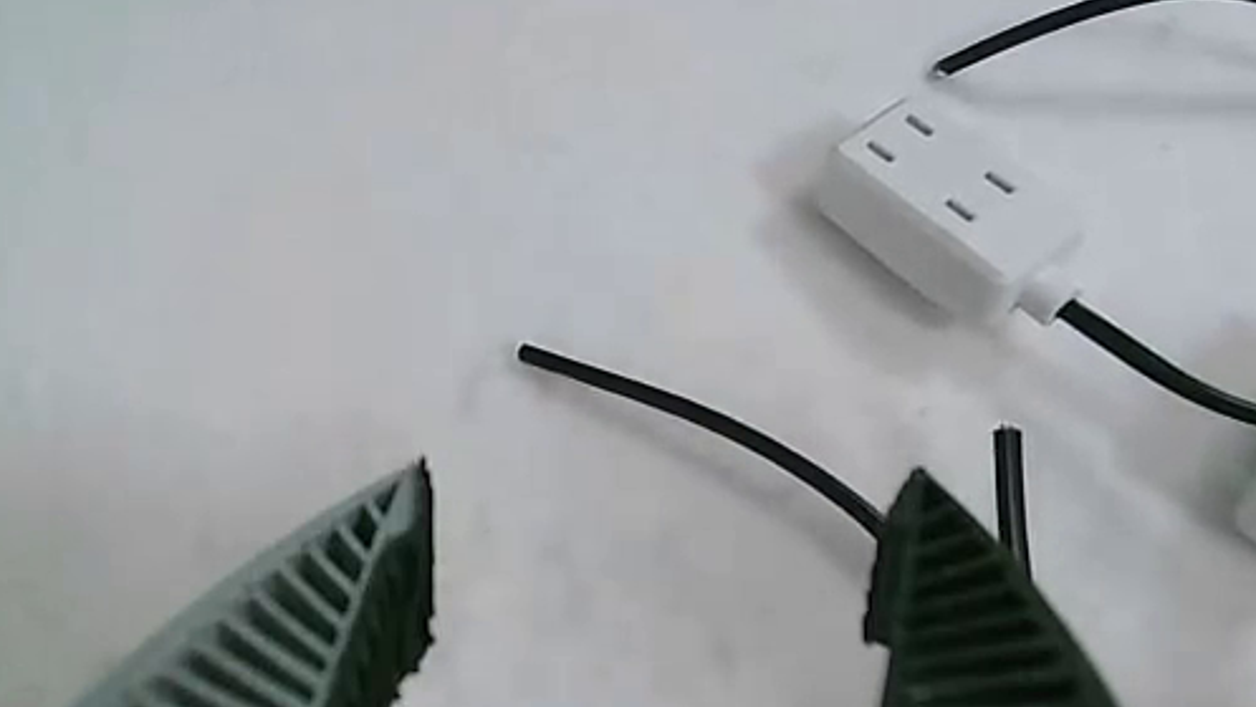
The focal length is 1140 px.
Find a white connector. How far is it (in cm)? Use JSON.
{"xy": [916, 185], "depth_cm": 23.8}
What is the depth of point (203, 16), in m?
0.302
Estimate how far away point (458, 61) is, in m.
0.293
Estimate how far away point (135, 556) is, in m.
0.226
